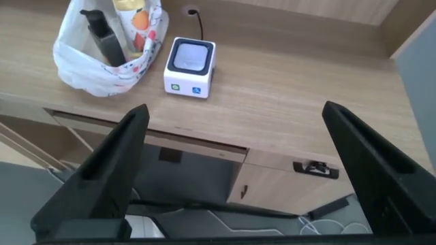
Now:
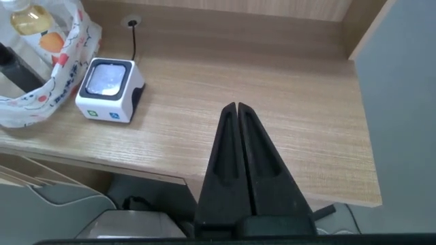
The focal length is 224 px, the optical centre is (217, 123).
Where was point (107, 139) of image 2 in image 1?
[187, 112]
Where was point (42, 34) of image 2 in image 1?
[137, 11]
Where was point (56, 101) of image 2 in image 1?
[141, 73]
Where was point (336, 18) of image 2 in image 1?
[375, 23]
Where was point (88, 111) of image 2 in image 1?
[171, 85]
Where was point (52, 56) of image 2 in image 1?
[137, 33]
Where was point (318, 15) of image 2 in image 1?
[360, 19]
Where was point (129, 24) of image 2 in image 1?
[189, 12]
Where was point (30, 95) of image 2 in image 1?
[131, 64]
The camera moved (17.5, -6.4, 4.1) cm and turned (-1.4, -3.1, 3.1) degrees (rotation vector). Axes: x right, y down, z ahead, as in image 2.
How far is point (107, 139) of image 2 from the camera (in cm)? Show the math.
In image 1: (187, 112)
Lens distortion: small
Without the rotation = (187, 112) rotated by (1.4, 3.1, -3.1) degrees = (199, 108)
Disparity in x = 199 - 107 = 92 px
Pixels from centre = 199 - 217 = -18 px
Depth = (focal length * move right - pixels from centre * move ahead) / disparity = (224 * 17.5 - (-18) * 4.1) / 92 = (3920 - (-73.8)) / 92 = 3993.8 / 92 = 43.4 cm
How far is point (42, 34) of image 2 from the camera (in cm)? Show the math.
In image 1: (137, 11)
Lens distortion: small
Without the rotation = (137, 11) rotated by (1.4, 3.1, -3.1) degrees = (144, 10)
Disparity in x = 144 - 42 = 102 px
Pixels from centre = 144 - 217 = -73 px
Depth = (focal length * move right - pixels from centre * move ahead) / disparity = (224 * 17.5 - (-73) * 4.1) / 102 = (3920 - (-299.3)) / 102 = 4219.3 / 102 = 41.4 cm
